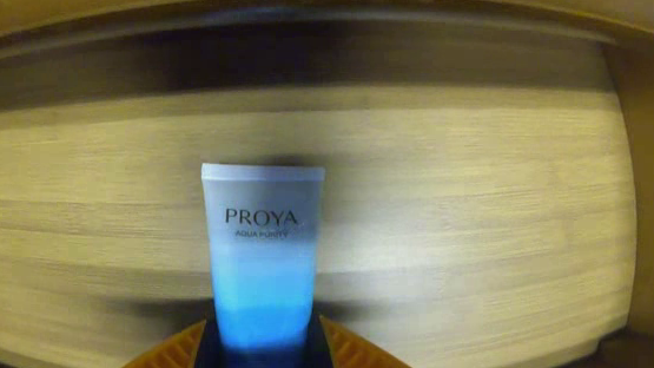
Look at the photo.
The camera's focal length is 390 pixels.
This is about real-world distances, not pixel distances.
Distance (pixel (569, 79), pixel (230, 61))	21 cm
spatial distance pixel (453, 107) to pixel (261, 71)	11 cm
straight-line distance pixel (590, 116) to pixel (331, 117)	17 cm
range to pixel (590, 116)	21 cm
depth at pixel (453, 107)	20 cm
